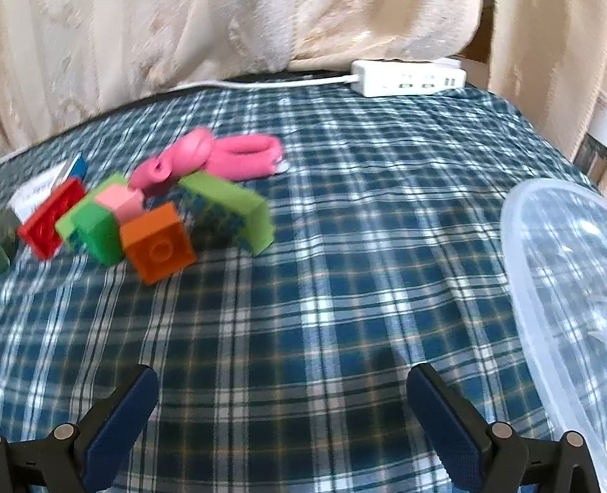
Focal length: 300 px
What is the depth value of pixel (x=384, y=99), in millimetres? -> 334 millimetres or so.
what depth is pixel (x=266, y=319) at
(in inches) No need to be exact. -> It's roughly 5 inches from the lens.
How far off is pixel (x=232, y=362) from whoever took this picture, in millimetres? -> I'd estimate 120 millimetres.
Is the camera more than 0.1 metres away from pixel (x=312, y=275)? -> Yes.
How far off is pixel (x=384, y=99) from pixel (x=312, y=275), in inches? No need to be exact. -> I'd say 11 inches.
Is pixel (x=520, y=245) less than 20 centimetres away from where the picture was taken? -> Yes.
